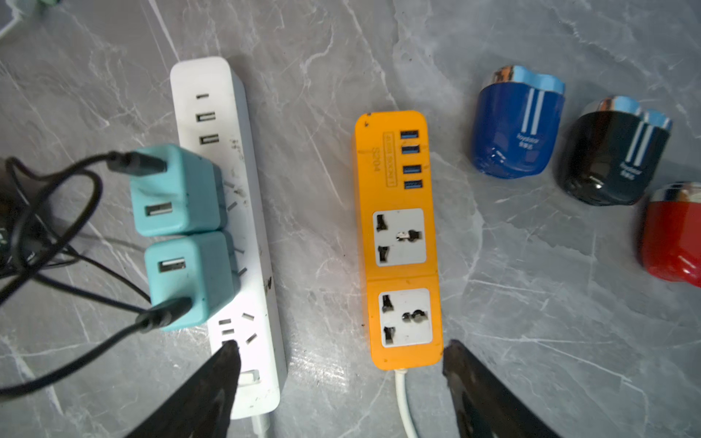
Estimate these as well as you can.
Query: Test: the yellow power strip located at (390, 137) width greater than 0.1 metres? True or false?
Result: False
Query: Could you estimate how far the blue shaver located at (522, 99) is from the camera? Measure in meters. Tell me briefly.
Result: Roughly 0.165 metres.
